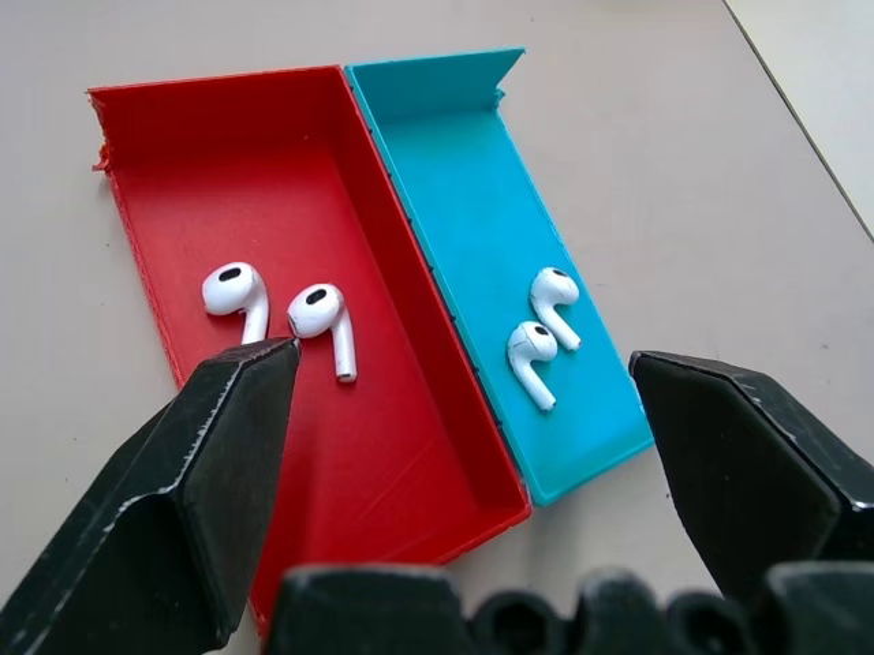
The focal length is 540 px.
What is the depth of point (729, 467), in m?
0.07
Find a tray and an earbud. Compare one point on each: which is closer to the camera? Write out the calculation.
Tray: at (256, 169), depth: about 17.8 cm
Earbud: at (235, 287), depth: about 15.0 cm
Depths: 15.0 < 17.8
Answer: earbud
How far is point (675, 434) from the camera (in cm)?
9.0
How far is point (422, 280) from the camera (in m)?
0.15
